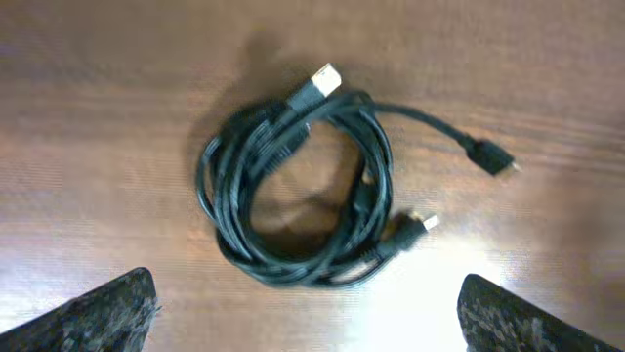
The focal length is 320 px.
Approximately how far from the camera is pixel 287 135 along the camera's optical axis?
19.1 cm

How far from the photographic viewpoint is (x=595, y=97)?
251 millimetres

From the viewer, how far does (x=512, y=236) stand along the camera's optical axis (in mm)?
245

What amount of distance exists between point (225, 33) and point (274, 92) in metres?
0.048

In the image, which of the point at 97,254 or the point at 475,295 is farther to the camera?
the point at 97,254

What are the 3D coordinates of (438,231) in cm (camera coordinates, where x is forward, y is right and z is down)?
(23.4, 9.3, 4.0)

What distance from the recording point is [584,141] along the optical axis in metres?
0.252

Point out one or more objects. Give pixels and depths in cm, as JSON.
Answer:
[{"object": "silver-tipped plug", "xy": [324, 78], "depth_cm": 19.6}, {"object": "small dark plug", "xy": [495, 158], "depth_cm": 21.7}]

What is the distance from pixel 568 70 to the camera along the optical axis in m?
0.246

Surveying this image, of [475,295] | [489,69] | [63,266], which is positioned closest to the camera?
[475,295]

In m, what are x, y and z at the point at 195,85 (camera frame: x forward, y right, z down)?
(0.201, -0.075, -0.058)

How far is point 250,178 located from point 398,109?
115mm

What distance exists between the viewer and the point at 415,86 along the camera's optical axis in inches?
8.89

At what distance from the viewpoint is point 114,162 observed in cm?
19.5

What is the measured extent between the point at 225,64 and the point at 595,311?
350 mm

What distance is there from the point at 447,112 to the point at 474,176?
0.170 feet

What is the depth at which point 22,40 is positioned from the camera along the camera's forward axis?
184 mm

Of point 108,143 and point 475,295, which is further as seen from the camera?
point 108,143
